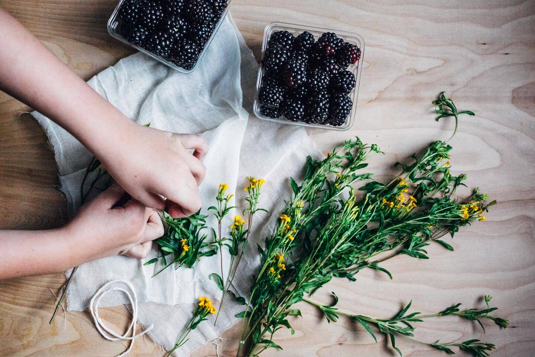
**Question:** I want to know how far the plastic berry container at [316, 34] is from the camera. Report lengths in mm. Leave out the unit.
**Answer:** 508

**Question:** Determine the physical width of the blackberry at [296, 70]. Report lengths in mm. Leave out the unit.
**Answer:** 23

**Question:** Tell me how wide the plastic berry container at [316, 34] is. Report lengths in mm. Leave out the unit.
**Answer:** 127

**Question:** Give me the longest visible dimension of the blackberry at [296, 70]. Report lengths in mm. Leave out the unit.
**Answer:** 35

